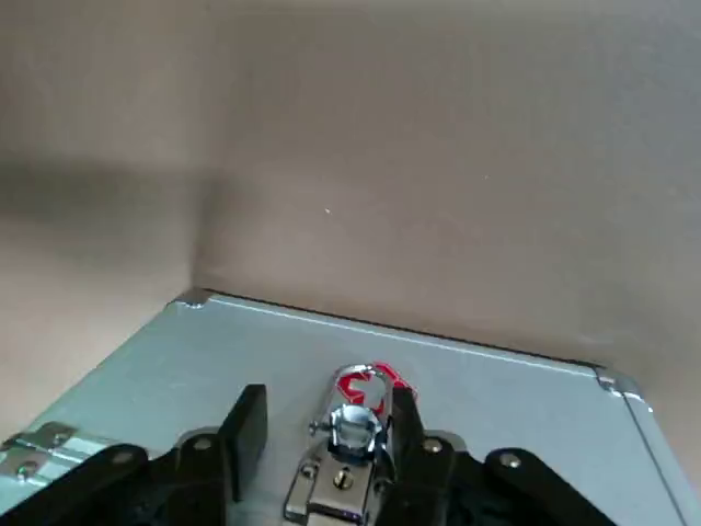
Prompt: dist the point at (119, 374) to the red-marked latch at (353, 421)? Measure in m.
Response: 0.106

Prompt: From the camera's viewpoint, is the red-marked latch at (353, 421) closer in than the point at (265, 269)? True or false?
Response: true

Prompt: Of the point at (119, 374) and the point at (536, 358), which lies nearer to the camera?
Response: point at (119, 374)

